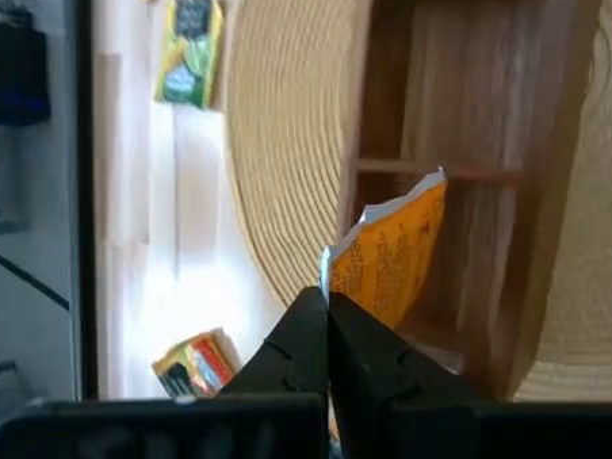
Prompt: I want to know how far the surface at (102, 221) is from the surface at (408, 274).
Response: ~37.0 centimeters

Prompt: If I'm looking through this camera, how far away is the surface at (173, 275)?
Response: ~36.3 centimeters

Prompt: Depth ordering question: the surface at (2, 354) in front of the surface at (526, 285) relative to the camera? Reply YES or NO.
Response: NO

